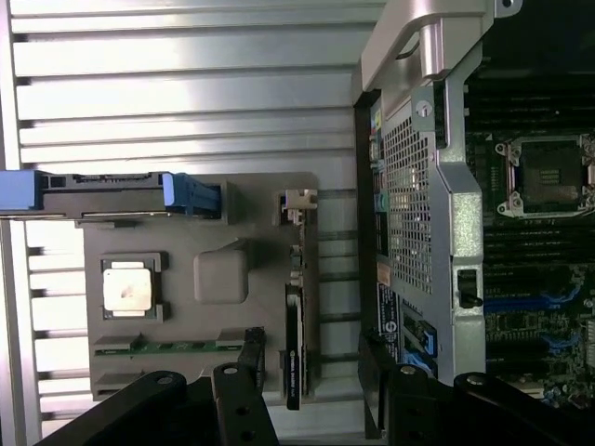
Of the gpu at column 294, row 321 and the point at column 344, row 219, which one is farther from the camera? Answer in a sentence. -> Between the point at column 344, row 219 and the gpu at column 294, row 321, the one lying at greater depth is the point at column 344, row 219.
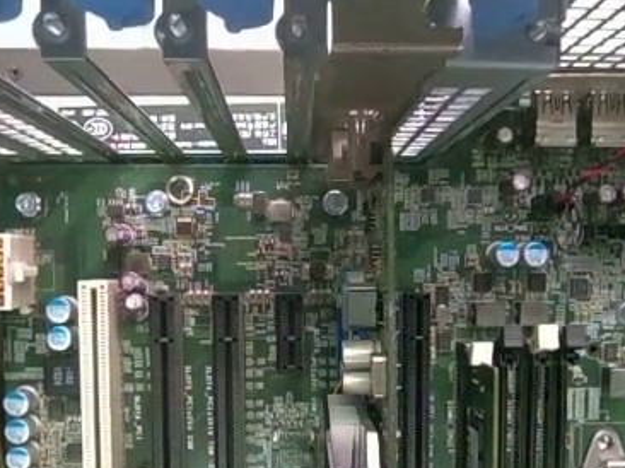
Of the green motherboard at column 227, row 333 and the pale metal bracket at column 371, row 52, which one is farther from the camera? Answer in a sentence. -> Between the pale metal bracket at column 371, row 52 and the green motherboard at column 227, row 333, the one lying at greater depth is the green motherboard.
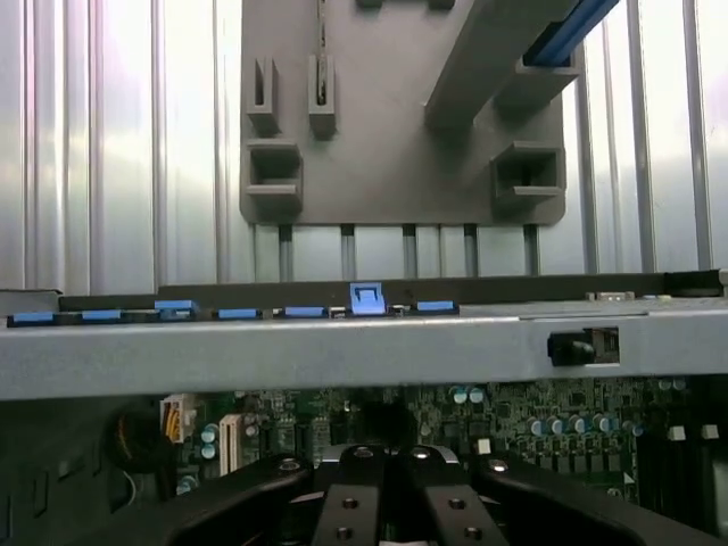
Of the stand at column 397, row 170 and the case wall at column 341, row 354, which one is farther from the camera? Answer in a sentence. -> Between the case wall at column 341, row 354 and the stand at column 397, row 170, the one lying at greater depth is the stand.
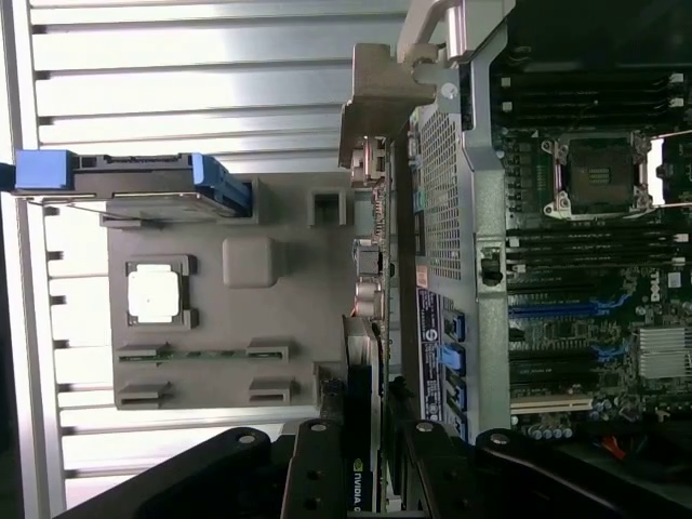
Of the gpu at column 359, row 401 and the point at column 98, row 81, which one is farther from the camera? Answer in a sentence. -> Between the point at column 98, row 81 and the gpu at column 359, row 401, the one lying at greater depth is the point at column 98, row 81.
